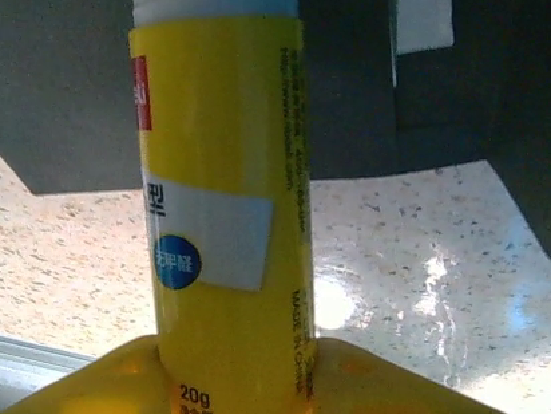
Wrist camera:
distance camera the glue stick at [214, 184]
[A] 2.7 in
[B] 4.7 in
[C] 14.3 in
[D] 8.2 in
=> [A]
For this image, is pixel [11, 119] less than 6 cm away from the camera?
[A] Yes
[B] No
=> [B]
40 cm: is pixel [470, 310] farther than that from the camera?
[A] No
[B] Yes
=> [A]
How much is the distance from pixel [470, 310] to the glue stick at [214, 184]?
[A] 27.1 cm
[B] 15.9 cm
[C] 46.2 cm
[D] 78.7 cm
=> [B]
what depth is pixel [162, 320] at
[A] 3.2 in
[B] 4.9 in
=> [A]
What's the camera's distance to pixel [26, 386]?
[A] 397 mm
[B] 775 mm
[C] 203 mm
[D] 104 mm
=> [A]
